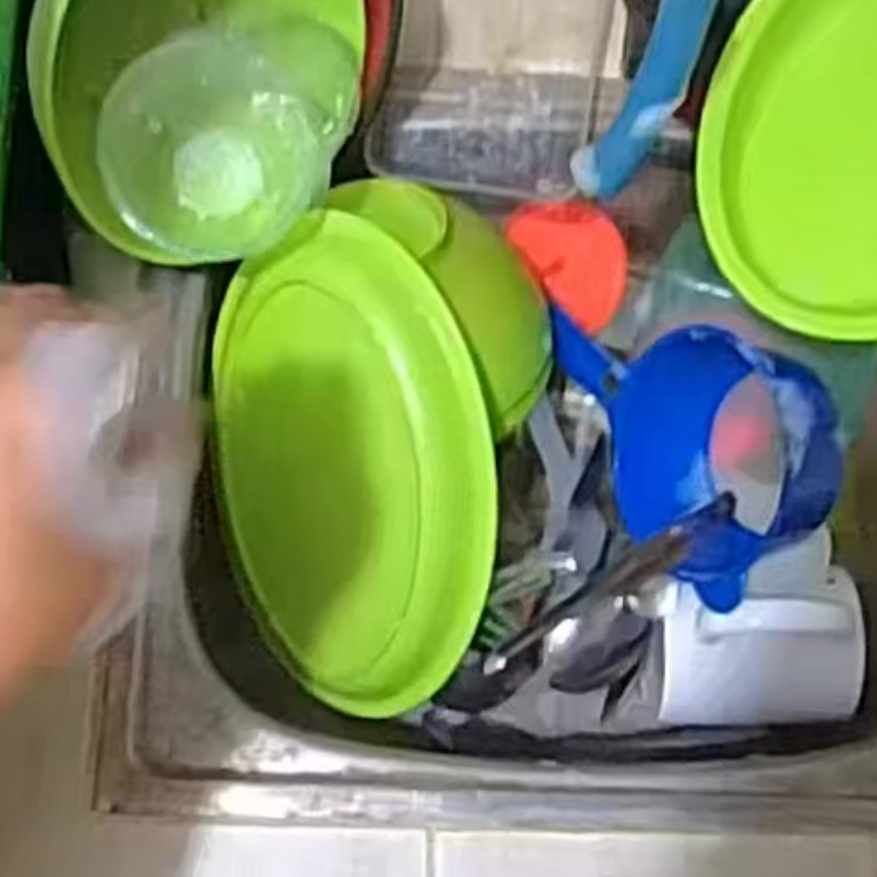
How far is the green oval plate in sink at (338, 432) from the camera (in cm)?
61.8
